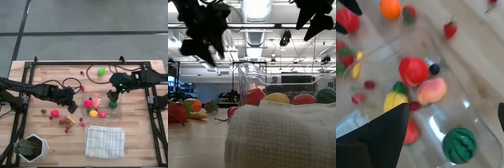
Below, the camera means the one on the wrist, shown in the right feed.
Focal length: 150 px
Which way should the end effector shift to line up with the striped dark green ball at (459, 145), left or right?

right

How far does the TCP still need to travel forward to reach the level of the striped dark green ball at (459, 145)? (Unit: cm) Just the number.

10.5

